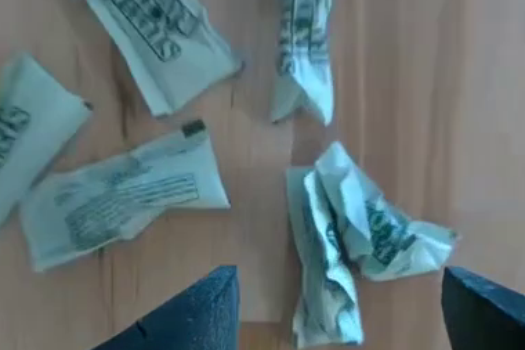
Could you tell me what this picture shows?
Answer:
Several pale packets with dark printing lie scattered on a wooden surface, with two dark gripper fingers reaching in from the bottom of the view.
What lateral offset do the fingertips have to make up to be aligned with the crumpled sachet located at <326, 260>?
Answer:
0.4 cm to the left
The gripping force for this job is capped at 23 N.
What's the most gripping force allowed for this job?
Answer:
The gripping force is capped at 23 N.
How far is the crumpled sachet located at <326, 260> beyond where the jaws currently end, along the gripper axis?
Answer:
2.0 cm
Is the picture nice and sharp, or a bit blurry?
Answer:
It's a bit blurry, so the printing on the packets is hard to read.
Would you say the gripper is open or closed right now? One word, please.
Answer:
Open
